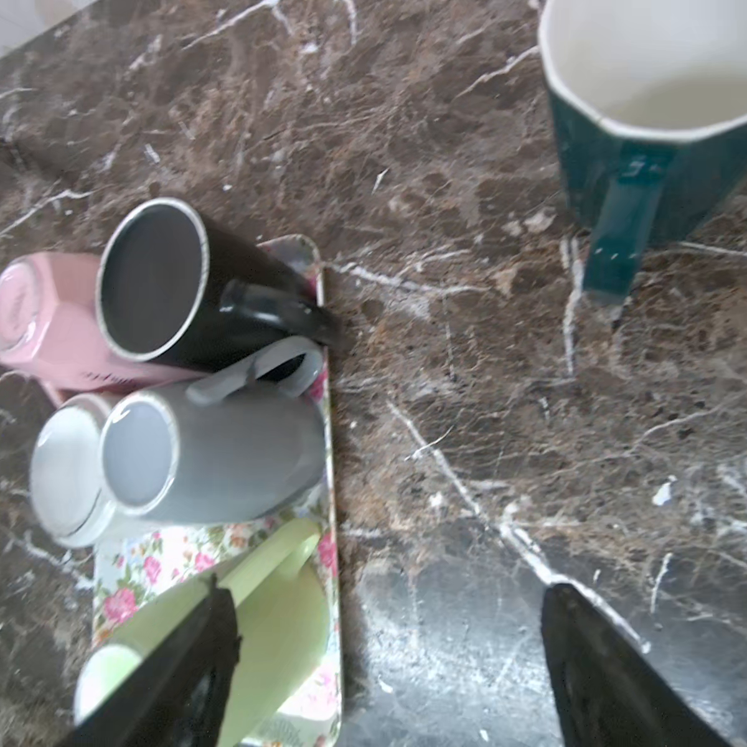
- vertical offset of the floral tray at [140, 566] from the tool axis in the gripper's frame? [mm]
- The gripper's vertical error to the floral tray at [140, 566], expressed in its own frame, is 183 mm down.
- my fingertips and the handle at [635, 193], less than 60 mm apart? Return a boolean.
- false
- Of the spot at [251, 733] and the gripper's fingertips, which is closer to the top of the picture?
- The gripper's fingertips are nearer the top of the picture than the spot at [251, 733].
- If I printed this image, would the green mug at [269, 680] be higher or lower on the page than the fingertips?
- In the image, the green mug at [269, 680] appears lower than the fingertips.
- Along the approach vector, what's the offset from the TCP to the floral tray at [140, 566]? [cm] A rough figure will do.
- About 16 cm.
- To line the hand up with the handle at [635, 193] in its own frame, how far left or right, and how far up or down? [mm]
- The in-plane displacement from the gripper axis to the handle at [635, 193] amounts to 78 mm right and 75 mm up.
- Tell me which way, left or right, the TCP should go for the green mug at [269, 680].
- Left for the green mug at [269, 680].
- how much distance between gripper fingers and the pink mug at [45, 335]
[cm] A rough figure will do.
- Around 23 cm, I'd say.
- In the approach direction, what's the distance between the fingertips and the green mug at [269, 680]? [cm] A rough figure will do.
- That'd be 6 cm.
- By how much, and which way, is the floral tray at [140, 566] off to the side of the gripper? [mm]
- 190 mm left to line up with the floral tray at [140, 566].
